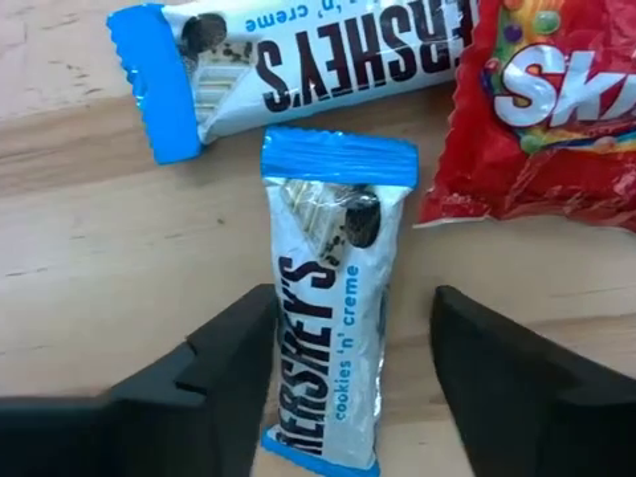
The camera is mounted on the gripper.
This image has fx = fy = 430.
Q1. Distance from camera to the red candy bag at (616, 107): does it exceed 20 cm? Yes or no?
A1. No

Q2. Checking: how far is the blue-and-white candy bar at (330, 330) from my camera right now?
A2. 9.3 cm

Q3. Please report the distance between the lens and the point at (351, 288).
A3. 9.1 cm

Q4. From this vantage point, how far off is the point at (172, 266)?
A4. 11.3 cm

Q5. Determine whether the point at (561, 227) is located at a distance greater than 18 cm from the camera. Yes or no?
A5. No

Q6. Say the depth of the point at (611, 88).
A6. 7.2 cm

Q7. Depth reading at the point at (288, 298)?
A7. 9.6 cm

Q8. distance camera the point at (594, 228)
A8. 10.0 cm

